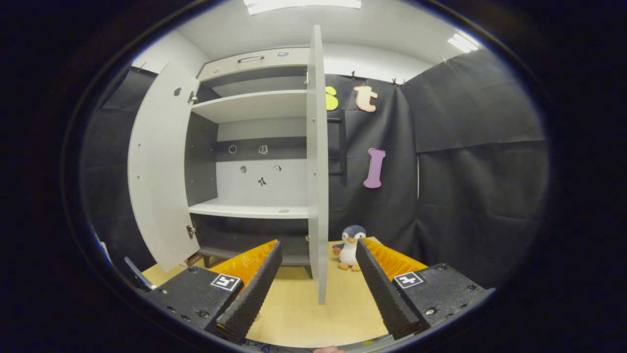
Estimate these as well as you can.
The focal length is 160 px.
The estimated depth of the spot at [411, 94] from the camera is 861 mm.
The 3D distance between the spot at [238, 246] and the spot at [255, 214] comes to 280 mm.
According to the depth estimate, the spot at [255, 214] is 481 mm from the camera.
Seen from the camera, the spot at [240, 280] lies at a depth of 68 mm.
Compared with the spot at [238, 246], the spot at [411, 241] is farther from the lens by 412 mm.
